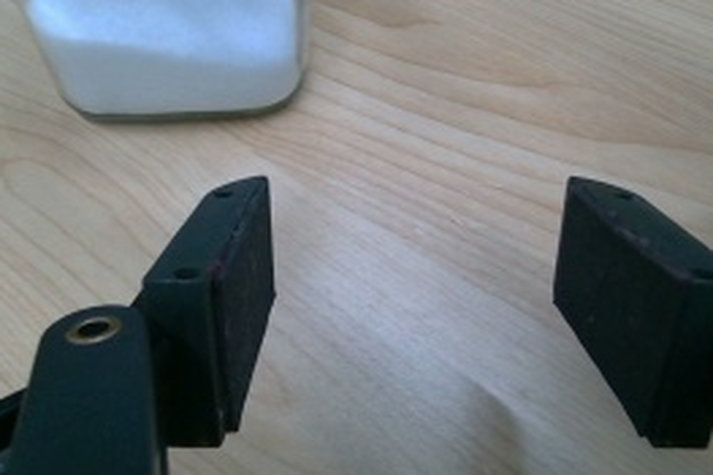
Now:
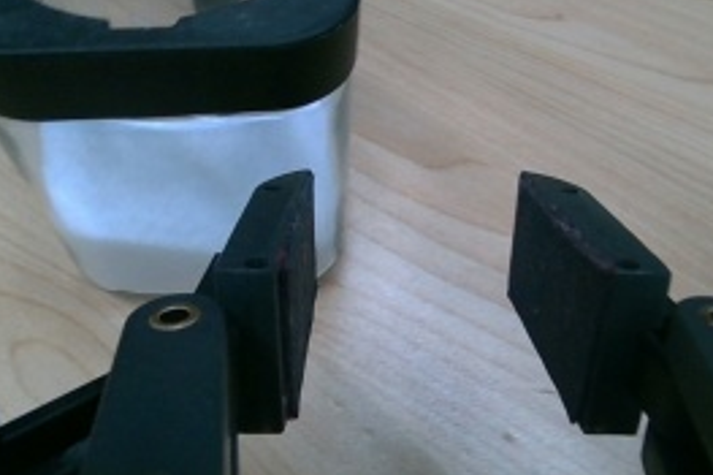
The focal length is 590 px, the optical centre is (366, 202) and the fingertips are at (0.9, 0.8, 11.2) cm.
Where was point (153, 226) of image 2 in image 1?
[128, 29]
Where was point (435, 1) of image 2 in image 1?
out of view
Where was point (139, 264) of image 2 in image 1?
[117, 73]
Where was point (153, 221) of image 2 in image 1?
[128, 24]
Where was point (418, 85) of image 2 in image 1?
out of view
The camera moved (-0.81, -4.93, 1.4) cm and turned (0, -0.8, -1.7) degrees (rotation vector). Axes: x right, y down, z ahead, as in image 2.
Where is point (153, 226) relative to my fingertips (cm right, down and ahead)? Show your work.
Same point in image 1: (128, 29)
Lens distortion: small
Without the rotation = (128, 29) rotated by (0, 0.8, 1.7) degrees = (143, 23)
Parallax in y = 23 - 226 = -203 px
Pixels from centre = 23 - 202 = -179 px
Depth = (focal length * move down - pixels from centre * move ahead) / parallax = (590 * (-4.93) - (-179) * 1.4) / (-203) = (-2908.7 - (-250.6)) / (-203) = -2658.1 / (-203) = 13.1 cm
Right of the camera = (x - centre x) * depth / focal length = (153 - 366) * 13.1 / 590 = -4.7 cm
Down from the camera = (y - centre y) * depth / focal length = (226 - 202) * 13.1 / 590 = 0.5 cm
Offset = (right, down, depth) - fingertips = (-4.7, 0.5, 13.1) - (0.9, 0.8, 11.2) = (-5.6, -0.3, 1.9) cm
Between the fingers? no
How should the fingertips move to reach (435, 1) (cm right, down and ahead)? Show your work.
Same point in image 1: out of view, so can't triangulate
Estimated depth: about 25.0 cm
Right of the camera = (x - centre x) * depth / focal length = (435 - 366) * 25.0 / 590 = 2.9 cm
Down from the camera = (y - centre y) * depth / focal length = (1 - 202) * 25.0 / 590 = -8.5 cm
Offset = (right, down, depth) - fingertips = (2.9, -8.5, 25.0) - (0.9, 0.8, 11.2) = (2.0, -9.3, 13.8) cm
Between the fingers? no
